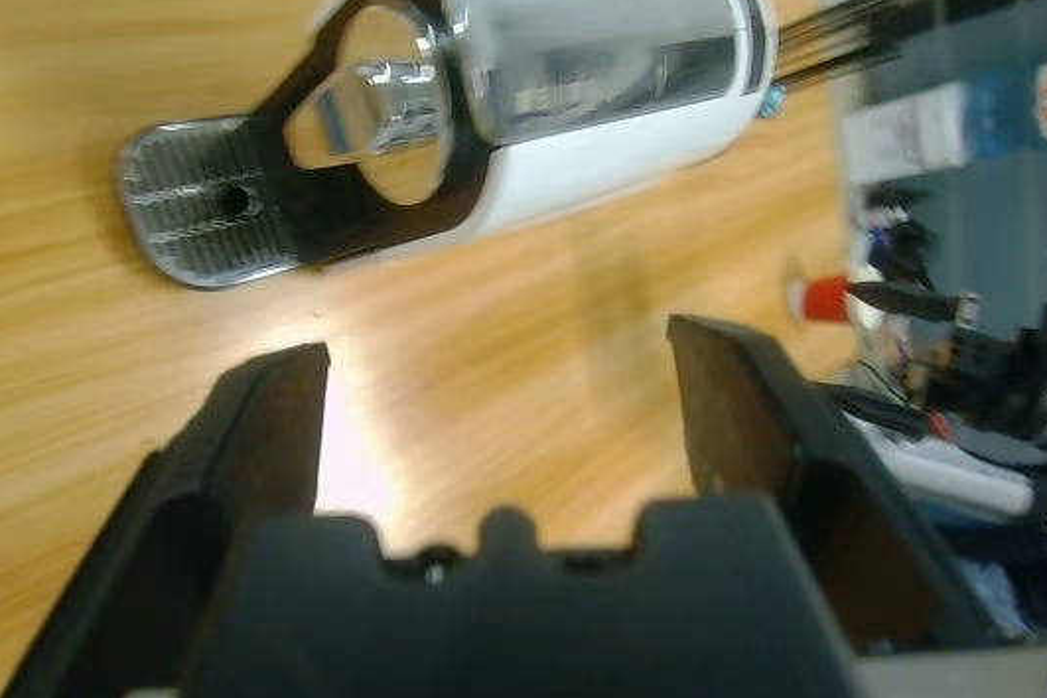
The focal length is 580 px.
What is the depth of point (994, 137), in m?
1.958
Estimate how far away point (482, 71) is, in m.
0.189
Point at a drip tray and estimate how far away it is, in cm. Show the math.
Pixel: (206, 225)
Opposite edges: (134, 233), (262, 181)
Apparent size = sqrt((262 - 134)**2 + (233 - 181)**2) = 138 px
Actual size ~ 7.1 cm
Distance = focal length * actual size / apparent size = 580 * 7.1 / 138 = 29.8 cm
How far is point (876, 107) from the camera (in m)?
2.189
